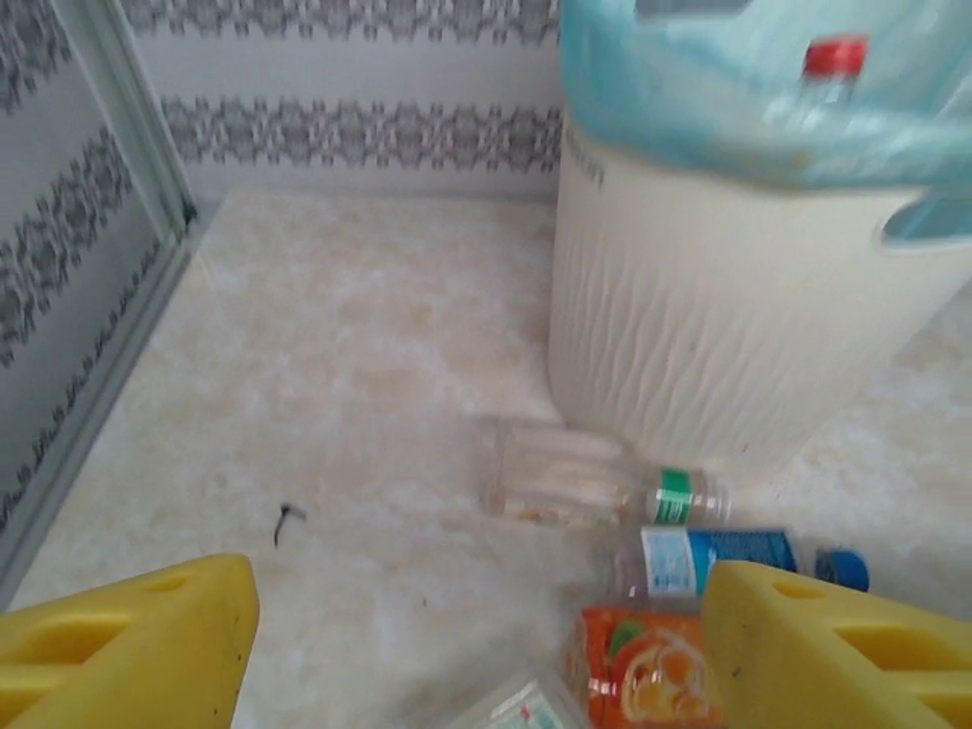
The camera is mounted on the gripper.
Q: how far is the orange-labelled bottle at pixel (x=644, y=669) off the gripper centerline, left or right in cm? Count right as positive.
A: +8.7
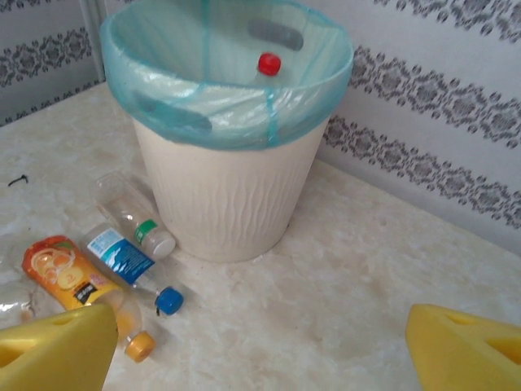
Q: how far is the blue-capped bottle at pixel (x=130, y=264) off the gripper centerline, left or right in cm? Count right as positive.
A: -16.6
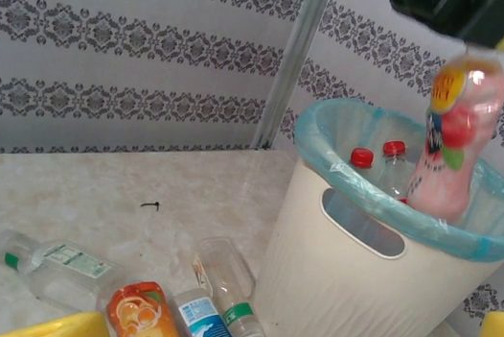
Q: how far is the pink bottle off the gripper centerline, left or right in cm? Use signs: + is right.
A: +15.1
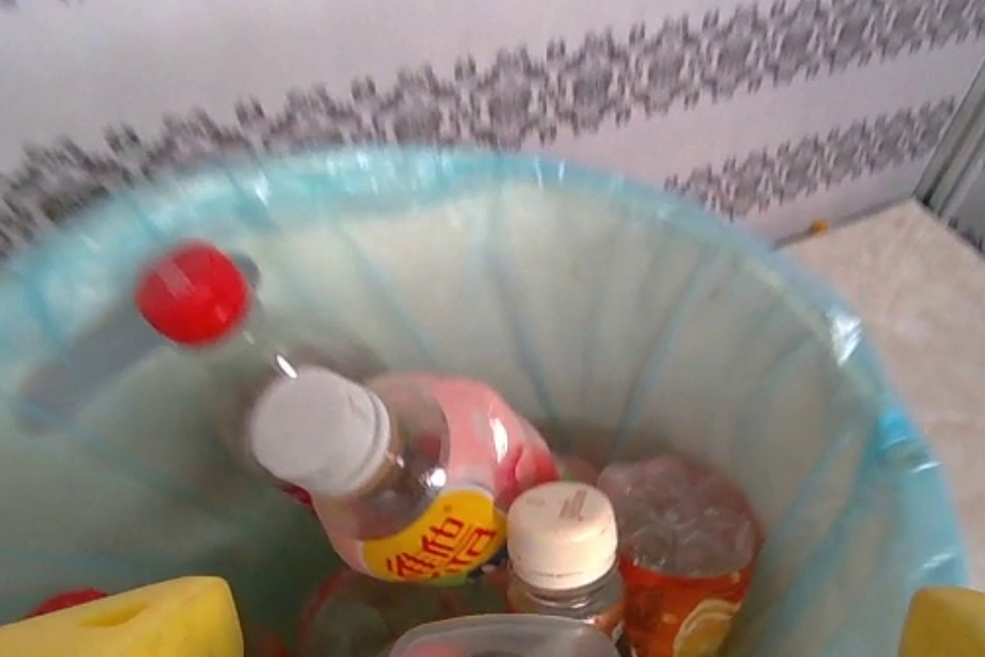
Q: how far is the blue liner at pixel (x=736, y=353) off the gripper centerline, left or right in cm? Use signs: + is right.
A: +5.8
